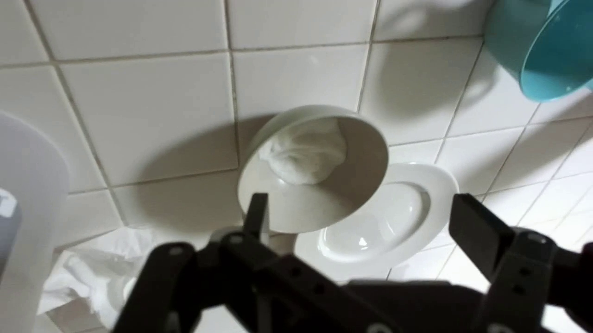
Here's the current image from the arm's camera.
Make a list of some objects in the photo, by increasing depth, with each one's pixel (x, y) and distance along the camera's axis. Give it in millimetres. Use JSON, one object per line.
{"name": "white plastic container", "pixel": [33, 173], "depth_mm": 216}
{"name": "teal mug", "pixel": [546, 46], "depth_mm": 296}
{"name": "white crumpled tissue", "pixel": [103, 270], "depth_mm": 323}
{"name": "white cloth", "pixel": [308, 152], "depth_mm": 324}
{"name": "white bowl", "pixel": [293, 209], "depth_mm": 325}
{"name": "white oval dish", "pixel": [412, 205], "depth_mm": 417}

